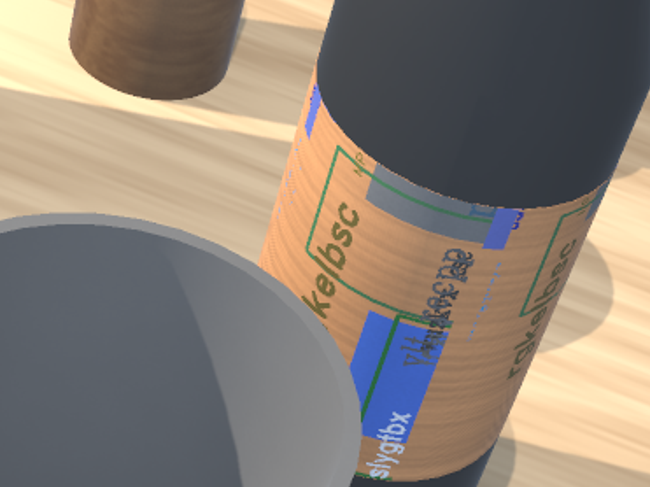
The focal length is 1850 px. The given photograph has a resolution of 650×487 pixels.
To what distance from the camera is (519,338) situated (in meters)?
0.36

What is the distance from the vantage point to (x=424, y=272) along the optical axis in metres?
0.34

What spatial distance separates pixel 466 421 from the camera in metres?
0.37

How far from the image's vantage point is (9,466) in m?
0.36
